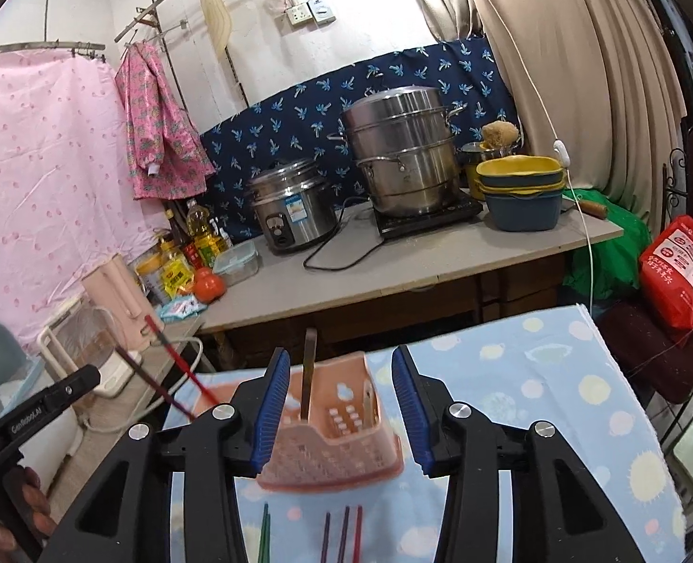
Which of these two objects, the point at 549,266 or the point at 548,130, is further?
the point at 548,130

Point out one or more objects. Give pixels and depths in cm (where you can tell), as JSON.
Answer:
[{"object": "brown chopstick", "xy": [309, 373]}, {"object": "pale blue tablecloth", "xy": [552, 392], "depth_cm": 28.0}]

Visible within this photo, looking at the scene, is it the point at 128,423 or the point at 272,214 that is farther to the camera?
the point at 272,214

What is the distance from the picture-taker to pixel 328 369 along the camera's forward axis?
0.875 feet

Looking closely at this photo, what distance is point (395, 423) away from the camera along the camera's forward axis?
1.097 feet

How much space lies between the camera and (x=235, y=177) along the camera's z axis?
1077mm

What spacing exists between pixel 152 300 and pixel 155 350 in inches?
13.17

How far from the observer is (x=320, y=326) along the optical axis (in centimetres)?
75.6

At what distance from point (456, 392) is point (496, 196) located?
1.446 feet

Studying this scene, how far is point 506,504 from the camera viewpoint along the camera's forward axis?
0.193m

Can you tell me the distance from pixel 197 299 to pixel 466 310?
0.747 m

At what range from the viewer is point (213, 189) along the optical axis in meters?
1.114

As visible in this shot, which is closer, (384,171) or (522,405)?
(522,405)

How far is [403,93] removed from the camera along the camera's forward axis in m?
0.565

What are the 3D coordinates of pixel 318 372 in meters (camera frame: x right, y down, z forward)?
(-0.026, 0.085, 0.267)

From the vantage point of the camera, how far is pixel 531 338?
368mm

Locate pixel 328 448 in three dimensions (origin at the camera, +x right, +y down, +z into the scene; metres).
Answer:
(-0.016, 0.151, 0.235)

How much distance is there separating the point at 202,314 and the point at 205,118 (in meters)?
0.882
